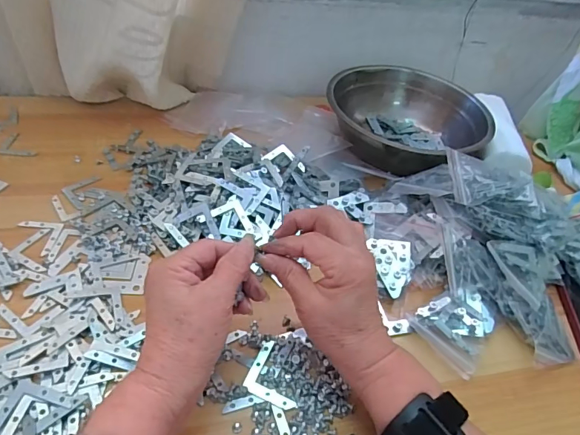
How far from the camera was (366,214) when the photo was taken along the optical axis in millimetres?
459

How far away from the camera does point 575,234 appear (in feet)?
1.50

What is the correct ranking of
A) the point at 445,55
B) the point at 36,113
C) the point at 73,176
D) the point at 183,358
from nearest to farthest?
the point at 183,358, the point at 73,176, the point at 36,113, the point at 445,55

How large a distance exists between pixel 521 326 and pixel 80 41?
574 mm

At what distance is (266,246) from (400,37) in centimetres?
48.7

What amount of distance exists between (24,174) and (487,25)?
0.68 meters

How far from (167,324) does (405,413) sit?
15.7cm

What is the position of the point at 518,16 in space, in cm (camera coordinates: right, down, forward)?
(35.7, -31.3, 65.6)

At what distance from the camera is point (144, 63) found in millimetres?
492

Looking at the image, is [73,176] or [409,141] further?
[409,141]

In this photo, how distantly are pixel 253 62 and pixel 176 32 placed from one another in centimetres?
12.2

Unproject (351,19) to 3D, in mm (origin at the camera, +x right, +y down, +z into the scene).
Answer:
(91, -289, 615)

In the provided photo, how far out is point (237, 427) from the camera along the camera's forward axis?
300 millimetres

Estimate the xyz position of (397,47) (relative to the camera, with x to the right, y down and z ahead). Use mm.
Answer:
(168, -264, 653)

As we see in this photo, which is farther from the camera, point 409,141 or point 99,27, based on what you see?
point 409,141

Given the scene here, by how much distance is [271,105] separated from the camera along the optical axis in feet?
2.06

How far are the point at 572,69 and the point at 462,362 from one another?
43.5cm

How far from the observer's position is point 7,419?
0.28 meters

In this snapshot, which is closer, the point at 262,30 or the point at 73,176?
the point at 73,176

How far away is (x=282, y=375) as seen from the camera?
33.0 cm

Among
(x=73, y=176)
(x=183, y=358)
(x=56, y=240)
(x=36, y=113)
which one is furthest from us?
(x=36, y=113)

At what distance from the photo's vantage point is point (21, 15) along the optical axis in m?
0.49

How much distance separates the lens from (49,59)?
1.797 feet
